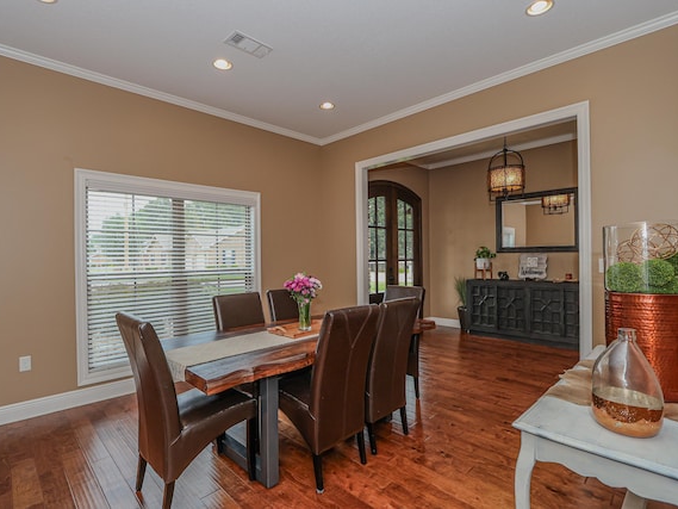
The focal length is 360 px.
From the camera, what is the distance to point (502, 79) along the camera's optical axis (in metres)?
3.40

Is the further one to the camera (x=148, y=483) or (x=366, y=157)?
(x=366, y=157)

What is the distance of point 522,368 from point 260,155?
3938mm

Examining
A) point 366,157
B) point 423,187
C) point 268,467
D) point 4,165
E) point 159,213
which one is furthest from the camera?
point 423,187

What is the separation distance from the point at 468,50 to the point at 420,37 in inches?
18.7

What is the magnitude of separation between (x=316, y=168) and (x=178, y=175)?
78.3 inches

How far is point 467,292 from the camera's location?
5934 millimetres

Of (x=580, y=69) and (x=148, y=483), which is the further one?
(x=580, y=69)

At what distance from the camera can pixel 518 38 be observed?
9.27 ft

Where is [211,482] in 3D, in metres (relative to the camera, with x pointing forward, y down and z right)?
(2.06, 1.30, -0.73)

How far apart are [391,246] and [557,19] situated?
13.5 ft

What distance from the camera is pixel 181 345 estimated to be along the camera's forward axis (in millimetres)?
2324

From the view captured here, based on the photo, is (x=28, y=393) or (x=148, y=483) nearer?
(x=148, y=483)

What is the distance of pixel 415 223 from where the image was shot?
6.78 m

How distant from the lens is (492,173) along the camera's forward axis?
4.66 meters

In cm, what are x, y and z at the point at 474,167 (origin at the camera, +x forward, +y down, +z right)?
(635, -151, 234)

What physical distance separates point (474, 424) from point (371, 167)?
307 cm

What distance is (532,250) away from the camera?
5.64 metres

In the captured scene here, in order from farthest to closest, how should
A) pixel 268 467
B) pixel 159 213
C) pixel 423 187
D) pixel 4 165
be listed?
pixel 423 187, pixel 159 213, pixel 4 165, pixel 268 467

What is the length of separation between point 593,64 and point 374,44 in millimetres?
1755

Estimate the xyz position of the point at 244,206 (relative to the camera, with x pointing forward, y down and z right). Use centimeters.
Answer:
(434, -57, -113)

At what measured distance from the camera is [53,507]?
6.07 ft

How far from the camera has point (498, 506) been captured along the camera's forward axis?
187 centimetres
